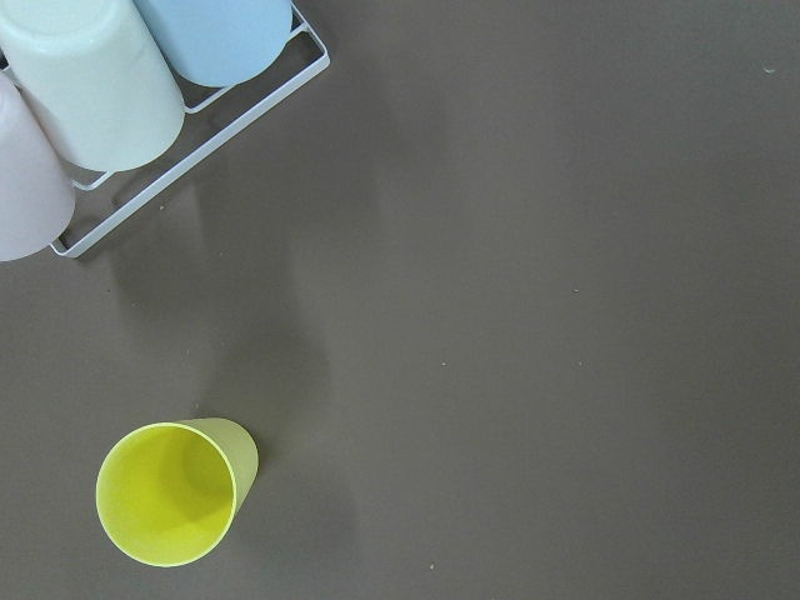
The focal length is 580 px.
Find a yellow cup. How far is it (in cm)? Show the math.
Location: (169, 494)
Endpoints: (171, 422), (185, 564)
Span in the image = sqrt((185 - 171)^2 + (564 - 422)^2) = 143 px
True span: about 8.3 cm
Depth = focal length * true span / span in the image = 580 * 8.3 / 143 = 33.7 cm
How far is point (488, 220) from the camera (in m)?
0.391
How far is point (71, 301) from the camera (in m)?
0.395
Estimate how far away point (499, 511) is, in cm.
38.1
